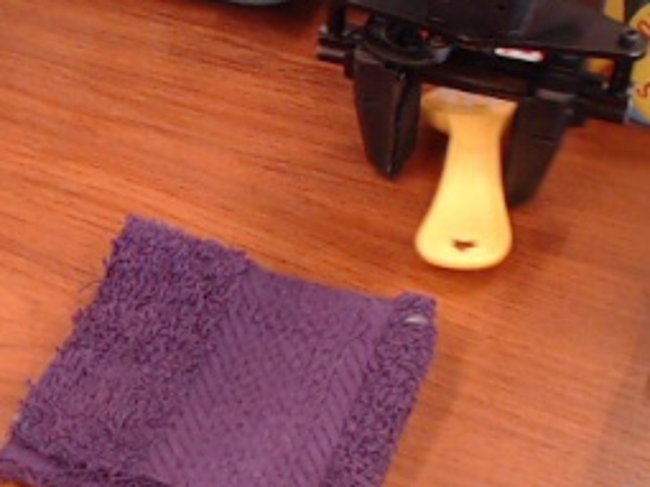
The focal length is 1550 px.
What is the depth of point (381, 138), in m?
0.52
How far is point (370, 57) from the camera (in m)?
0.50
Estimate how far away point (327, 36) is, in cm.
50.9
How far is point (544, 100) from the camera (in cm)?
47.9
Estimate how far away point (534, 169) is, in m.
0.50
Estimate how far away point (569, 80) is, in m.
0.48
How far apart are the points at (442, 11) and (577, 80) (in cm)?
4.8
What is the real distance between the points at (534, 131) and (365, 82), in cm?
5.6
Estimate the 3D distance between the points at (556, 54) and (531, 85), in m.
0.01
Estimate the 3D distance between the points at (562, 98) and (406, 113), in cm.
6.3
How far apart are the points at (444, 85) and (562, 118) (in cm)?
4.1
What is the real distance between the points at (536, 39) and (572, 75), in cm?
1.7
